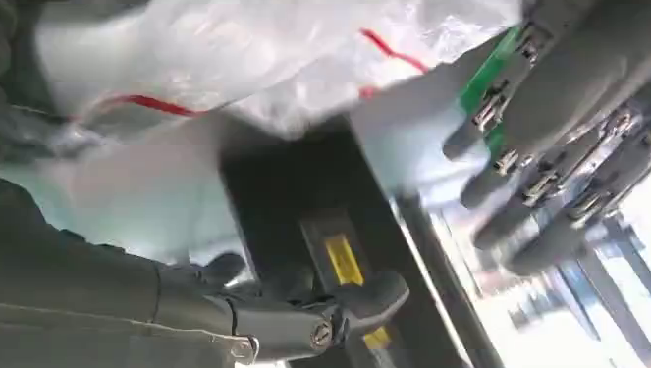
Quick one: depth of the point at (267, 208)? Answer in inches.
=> Close to 14.4 in.
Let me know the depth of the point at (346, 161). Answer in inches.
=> I'd say 15.6 in.
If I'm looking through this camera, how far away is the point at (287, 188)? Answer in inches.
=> 14.9 in from the camera.
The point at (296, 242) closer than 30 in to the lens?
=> yes
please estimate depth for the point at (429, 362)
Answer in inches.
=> Maybe 12.9 in.
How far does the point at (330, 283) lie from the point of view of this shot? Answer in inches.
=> Approximately 13.5 in.
